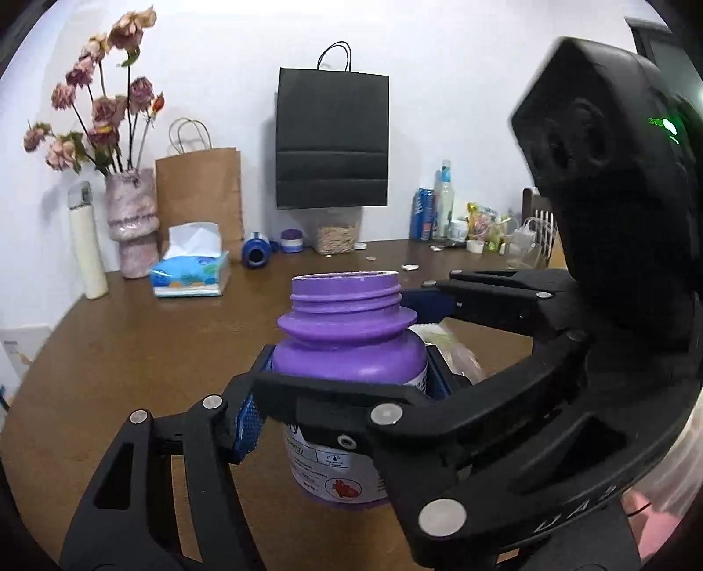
Camera-to-pixel (135, 163) range? (in m) Tell me briefly. -> Depth: 0.448 metres.
Is pixel (488, 339) or pixel (280, 301) the nearer one? Tell me briefly. -> Pixel (488, 339), it seems.
Give me the depth of pixel (548, 129). (in m) Tell me briefly. -> Maybe 0.064 metres.
How much distance separates the camera from pixel (521, 94)? (in m) Tell me briefly. -> Close to 0.788 metres.
Let me check the distance from pixel (521, 94) to pixel (488, 339). (in m) Tell me briefly. -> About 1.131 metres apart.
Camera distance of pixel (487, 177)? (in m) Answer in a sentence. -> It's about 0.881 metres away.
In this photo, does pixel (283, 234) lie less than 1.4 metres from the point the shot was taken from? -> yes
